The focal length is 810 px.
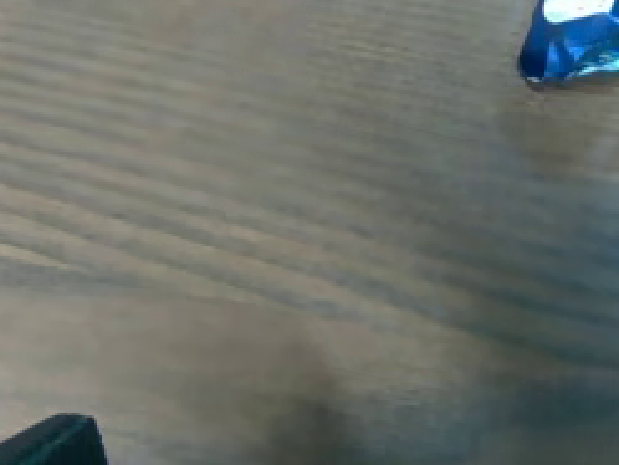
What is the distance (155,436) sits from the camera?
7.58 inches

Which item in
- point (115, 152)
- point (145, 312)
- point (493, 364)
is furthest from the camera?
point (115, 152)

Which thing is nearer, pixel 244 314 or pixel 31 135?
pixel 244 314

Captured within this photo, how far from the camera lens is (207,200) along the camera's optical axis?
8.55 inches

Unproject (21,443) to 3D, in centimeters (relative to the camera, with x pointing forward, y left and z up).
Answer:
(9.2, 2.9, -2.1)

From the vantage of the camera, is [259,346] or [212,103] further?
[212,103]

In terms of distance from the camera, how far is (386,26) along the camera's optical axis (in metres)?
0.23

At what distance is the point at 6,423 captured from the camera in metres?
0.20

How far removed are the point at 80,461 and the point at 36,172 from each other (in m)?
0.14

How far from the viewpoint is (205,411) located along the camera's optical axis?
19.3 centimetres

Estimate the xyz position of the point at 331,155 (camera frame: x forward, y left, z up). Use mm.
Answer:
(217, -7, 21)

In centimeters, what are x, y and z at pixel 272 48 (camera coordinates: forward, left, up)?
(23.6, 1.0, 5.3)

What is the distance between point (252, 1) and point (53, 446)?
177mm

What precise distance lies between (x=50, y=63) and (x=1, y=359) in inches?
3.39

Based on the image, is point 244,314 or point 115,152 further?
point 115,152

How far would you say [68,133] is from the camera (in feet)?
0.77

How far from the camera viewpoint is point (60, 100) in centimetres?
23.8

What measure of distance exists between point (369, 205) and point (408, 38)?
0.06m

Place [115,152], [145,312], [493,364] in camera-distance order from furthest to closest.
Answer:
[115,152] > [145,312] > [493,364]

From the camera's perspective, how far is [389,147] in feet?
0.71

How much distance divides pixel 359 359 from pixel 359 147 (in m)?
0.06

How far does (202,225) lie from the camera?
21.4cm

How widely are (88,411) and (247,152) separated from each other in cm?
7.3
